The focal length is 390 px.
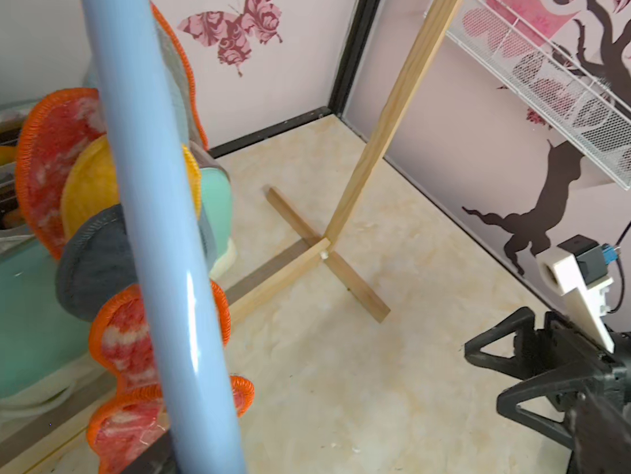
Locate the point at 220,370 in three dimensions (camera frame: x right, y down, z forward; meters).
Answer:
(-0.017, 0.024, 0.083)

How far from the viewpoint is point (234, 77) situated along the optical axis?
67.7 cm

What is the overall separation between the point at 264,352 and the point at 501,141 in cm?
54.4

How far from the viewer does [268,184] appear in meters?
0.701

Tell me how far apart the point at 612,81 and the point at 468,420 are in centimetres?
53.1

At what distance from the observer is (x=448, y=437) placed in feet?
1.685

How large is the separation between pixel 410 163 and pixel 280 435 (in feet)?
1.962

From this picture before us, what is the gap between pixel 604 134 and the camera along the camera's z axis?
546 millimetres

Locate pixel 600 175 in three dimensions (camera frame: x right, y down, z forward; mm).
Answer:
(496, -98, 580)

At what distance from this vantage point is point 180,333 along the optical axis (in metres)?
0.080

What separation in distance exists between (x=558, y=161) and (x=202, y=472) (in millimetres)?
732

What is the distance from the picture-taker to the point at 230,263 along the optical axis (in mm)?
574

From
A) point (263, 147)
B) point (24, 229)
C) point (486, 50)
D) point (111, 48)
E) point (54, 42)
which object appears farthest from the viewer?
point (263, 147)

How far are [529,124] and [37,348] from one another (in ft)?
2.360

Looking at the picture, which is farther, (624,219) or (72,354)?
(624,219)

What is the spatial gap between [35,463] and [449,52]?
0.760 m

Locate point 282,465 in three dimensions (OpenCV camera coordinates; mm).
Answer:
(-30, 232, 462)

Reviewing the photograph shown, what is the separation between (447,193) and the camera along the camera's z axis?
0.831 metres

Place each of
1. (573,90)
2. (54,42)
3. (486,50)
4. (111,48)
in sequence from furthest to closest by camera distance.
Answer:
(486,50) > (573,90) > (54,42) > (111,48)

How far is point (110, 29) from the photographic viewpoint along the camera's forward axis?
0.250ft

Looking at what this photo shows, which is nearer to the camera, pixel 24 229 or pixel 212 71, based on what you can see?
pixel 24 229

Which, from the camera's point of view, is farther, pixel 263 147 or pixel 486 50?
pixel 263 147

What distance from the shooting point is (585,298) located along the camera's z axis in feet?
0.958
